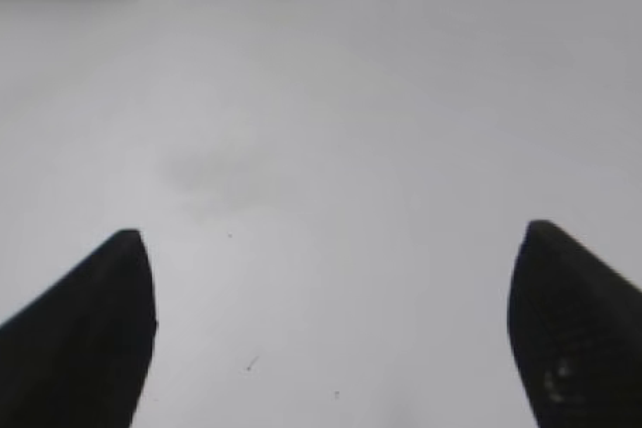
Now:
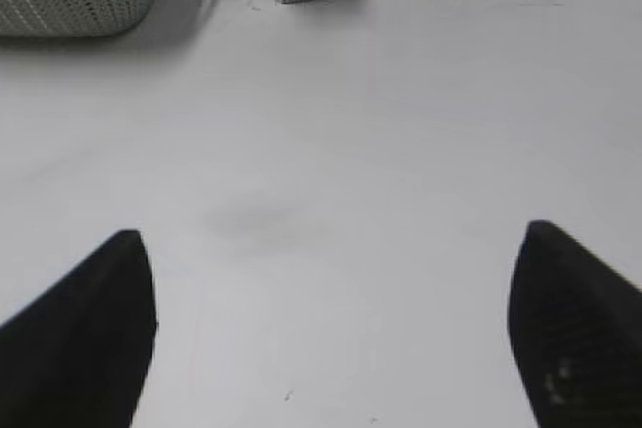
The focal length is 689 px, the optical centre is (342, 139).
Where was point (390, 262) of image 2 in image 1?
[368, 222]
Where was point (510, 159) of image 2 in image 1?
[499, 111]
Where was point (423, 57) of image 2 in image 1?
out of view
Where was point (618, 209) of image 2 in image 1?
[609, 170]
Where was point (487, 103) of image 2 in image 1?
[479, 44]
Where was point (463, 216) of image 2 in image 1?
[447, 173]
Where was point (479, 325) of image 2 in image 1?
[457, 293]
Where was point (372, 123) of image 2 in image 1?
[354, 63]
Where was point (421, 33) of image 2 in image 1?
out of view
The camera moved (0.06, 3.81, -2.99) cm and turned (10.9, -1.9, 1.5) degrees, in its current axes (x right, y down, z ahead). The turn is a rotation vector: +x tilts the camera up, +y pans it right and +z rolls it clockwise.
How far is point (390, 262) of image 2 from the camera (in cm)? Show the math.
Match in image 1: (368, 222)
Lens distortion: small
Corrected for the turn = (368, 222) rotated by (-10.9, 1.9, -1.5) degrees = (397, 359)
Parallax in y = 359 − 262 = 97 px
Pixels from centre = 359 − 139 = 220 px
Depth = (focal length × move down − pixels from centre × move ahead) / parallax = (689 × 3.81 − 220 × (-2.99)) / 97 = (2625.09 − (-657.8)) / 97 = 3282.89 / 97 = 33.8 cm
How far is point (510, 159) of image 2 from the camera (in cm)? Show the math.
Match in image 1: (499, 111)
Lens distortion: small
Corrected for the turn = (499, 111) rotated by (-10.9, 1.9, -1.5) degrees = (526, 239)
Parallax in y = 239 − 159 = 80 px
Pixels from centre = 239 − 139 = 100 px
Depth = (focal length × move down − pixels from centre × move ahead) / parallax = (689 × 3.81 − 100 × (-2.99)) / 80 = (2625.09 − (-299)) / 80 = 2924.09 / 80 = 36.6 cm
